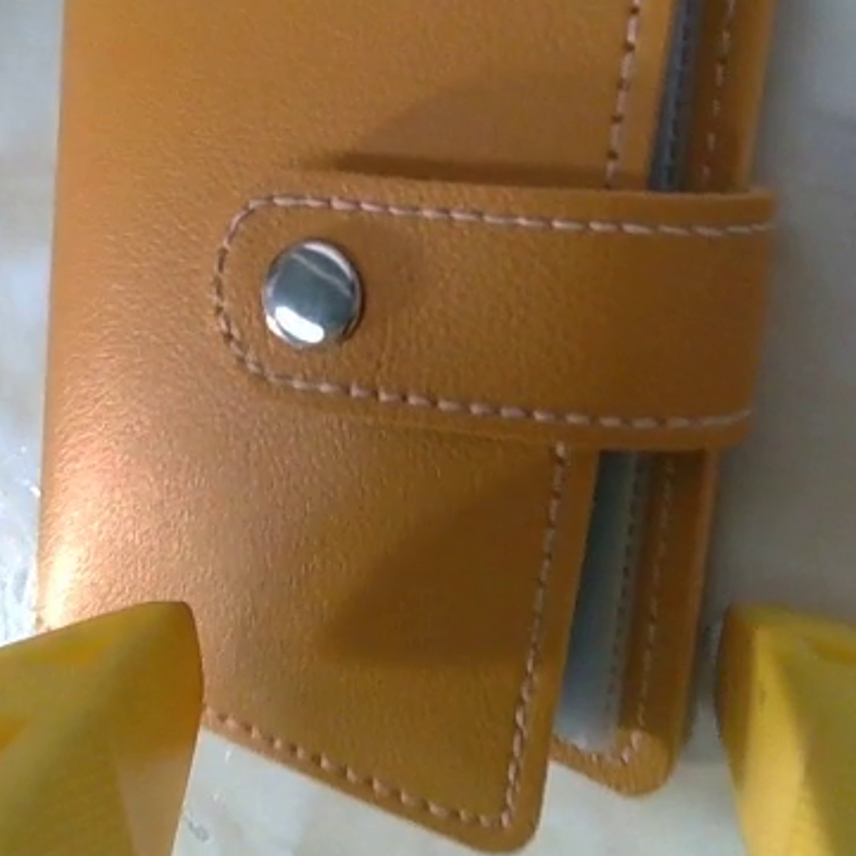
Because of the sleeved grey plastic credit card at column 609, row 567, which side of the frame is the risky lane, right or left? right
Suppose the photo fades out column by column, beginning on the left. Is the sleeved grey plastic credit card at column 609, row 567 gone before the middle of the picture? no
